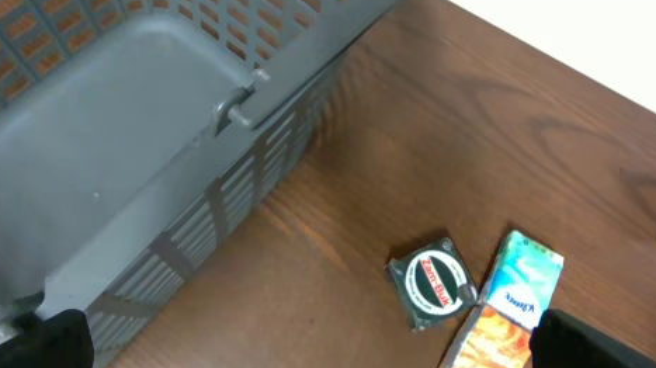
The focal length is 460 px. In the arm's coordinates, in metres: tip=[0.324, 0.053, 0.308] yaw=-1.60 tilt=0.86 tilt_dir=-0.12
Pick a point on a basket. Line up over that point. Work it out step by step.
Basket: pixel (97, 58)
Spot straight below the gripper: (263, 362)
Gap right in the picture ≈ -0.177 m
Gap up in the picture ≈ 0.275 m
Picture right, in the arm's axes = (cos(yaw), sin(yaw)) = (cos(-1.60), sin(-1.60)) = (-0.029, -1.000)
Picture up, in the arm's axes = (-sin(yaw), cos(yaw)) = (1.000, -0.029)
Move = gap right · picture right + gap up · picture up = -0.177 · (-0.029, -1.000) + 0.275 · (1.000, -0.029) = (0.280, 0.169) m
Goal = tip + move = (0.324, 0.053) + (0.280, 0.169) = (0.604, 0.222) m
Distance to move = √(0.280² + 0.169²) = 0.327 m
Lined up to begin with (within 0.02 m)? 0.327 ≥ 0.02, so no
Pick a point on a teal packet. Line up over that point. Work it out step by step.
Teal packet: pixel (519, 290)
Spot straight below the gripper: (263, 362)
Gap right in the picture ≈ 0.219 m
Gap up in the picture ≈ 0.059 m
Picture right, in the arm's axes = (cos(yaw), sin(yaw)) = (cos(-1.60), sin(-1.60)) = (-0.029, -1.000)
Picture up, in the arm's axes = (-sin(yaw), cos(yaw)) = (1.000, -0.029)
Move = gap right · picture right + gap up · picture up = 0.219 · (-0.029, -1.000) + 0.059 · (1.000, -0.029) = (0.053, -0.221) m
Goal = tip + move = (0.324, 0.053) + (0.053, -0.221) = (0.377, -0.168) m
Distance to move = √(0.053² + (-0.221)²) = 0.227 m
Lined up to begin with (within 0.02 m)? 0.227 ≥ 0.02, so no
